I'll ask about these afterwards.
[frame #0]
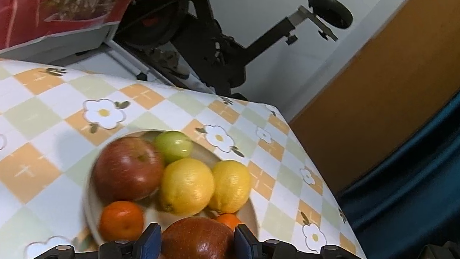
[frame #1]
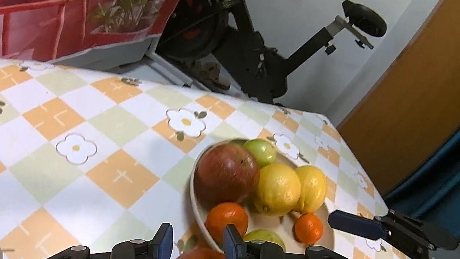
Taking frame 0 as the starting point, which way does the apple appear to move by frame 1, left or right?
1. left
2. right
2

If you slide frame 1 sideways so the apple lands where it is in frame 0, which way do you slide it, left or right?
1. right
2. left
2

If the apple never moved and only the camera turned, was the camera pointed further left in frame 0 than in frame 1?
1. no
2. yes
1

